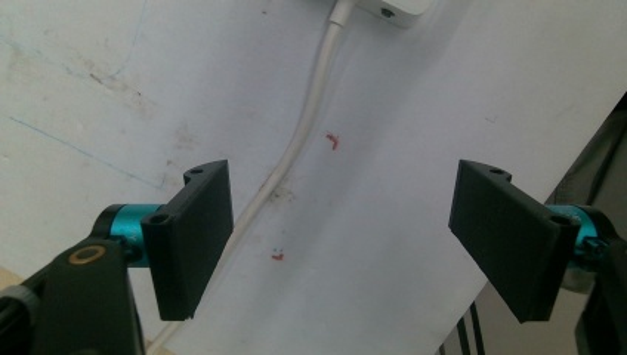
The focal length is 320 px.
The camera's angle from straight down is 14°.
